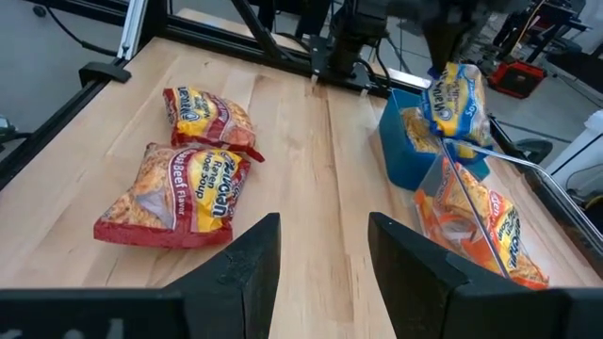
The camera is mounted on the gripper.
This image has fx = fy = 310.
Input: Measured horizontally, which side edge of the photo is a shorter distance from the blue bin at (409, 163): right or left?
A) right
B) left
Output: A
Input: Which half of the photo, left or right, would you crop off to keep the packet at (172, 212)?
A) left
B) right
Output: B
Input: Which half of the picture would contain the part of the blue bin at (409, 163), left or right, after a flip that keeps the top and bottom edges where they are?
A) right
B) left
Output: B
